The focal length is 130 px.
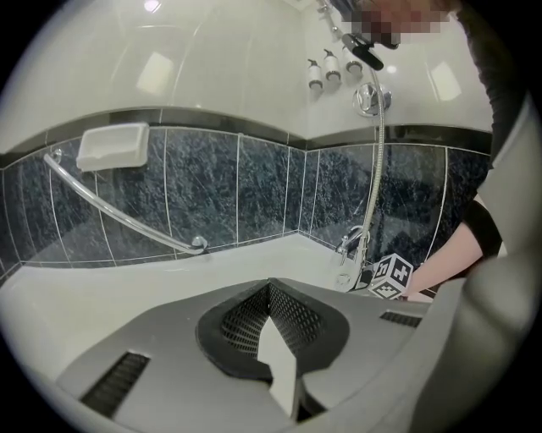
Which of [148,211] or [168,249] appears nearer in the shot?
[148,211]

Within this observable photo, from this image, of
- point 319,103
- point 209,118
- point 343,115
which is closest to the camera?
point 209,118

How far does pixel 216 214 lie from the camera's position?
0.424m

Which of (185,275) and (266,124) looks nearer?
(185,275)

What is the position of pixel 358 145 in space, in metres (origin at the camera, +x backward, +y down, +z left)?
(-0.364, -0.246, -0.321)

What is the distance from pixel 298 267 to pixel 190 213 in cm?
42.9

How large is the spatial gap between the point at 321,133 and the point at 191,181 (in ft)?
1.813

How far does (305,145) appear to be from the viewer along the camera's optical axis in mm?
558

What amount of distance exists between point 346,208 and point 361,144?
0.791 feet

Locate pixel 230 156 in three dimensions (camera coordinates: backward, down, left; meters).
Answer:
(-0.401, -0.194, 0.125)

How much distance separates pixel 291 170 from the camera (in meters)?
0.556

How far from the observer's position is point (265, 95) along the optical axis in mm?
395

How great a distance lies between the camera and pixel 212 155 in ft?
1.206

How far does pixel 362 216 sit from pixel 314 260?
0.812 ft

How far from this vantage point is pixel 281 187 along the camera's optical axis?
548 mm

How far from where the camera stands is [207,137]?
0.343m

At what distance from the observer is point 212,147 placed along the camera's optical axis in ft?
1.187

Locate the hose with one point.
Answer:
(374, 186)
